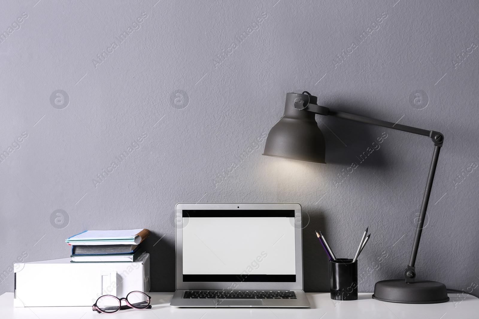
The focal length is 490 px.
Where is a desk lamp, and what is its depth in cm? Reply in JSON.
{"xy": [313, 149], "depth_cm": 120.8}
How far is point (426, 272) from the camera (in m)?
1.328
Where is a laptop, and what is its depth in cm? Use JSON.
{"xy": [239, 255], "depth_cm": 126.8}
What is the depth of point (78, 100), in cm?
135.9
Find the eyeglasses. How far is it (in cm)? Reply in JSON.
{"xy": [116, 303], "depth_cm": 117.4}
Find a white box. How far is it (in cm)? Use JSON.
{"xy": [76, 281], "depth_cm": 118.7}
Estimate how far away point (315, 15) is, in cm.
135.8
